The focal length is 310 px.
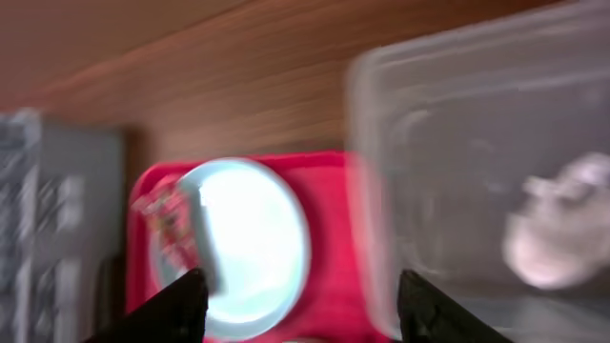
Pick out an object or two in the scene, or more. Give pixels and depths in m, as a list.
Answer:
- plate (248, 249): 0.325 m
- wrapper (167, 224): 0.342 m
- tub (457, 143): 0.272 m

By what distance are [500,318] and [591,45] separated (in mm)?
209

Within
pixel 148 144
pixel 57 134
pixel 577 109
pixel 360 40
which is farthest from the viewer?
pixel 148 144

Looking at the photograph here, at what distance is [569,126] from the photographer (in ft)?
0.801

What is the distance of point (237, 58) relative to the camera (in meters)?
0.366

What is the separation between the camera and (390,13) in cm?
30.9

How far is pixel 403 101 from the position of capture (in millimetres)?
288

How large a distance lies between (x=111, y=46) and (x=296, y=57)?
0.292m

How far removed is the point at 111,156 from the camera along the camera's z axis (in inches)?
15.55

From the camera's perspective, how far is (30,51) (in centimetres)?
50.5

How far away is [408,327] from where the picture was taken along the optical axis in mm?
85

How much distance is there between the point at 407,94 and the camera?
28.5cm

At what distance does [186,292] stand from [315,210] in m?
0.239

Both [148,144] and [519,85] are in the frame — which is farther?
[148,144]

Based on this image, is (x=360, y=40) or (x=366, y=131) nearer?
(x=366, y=131)

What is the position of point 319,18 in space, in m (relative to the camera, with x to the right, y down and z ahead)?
(0.019, -0.166, 0.335)

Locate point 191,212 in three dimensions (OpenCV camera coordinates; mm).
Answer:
(-123, 47, 342)

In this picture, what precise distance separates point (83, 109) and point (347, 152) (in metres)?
0.399
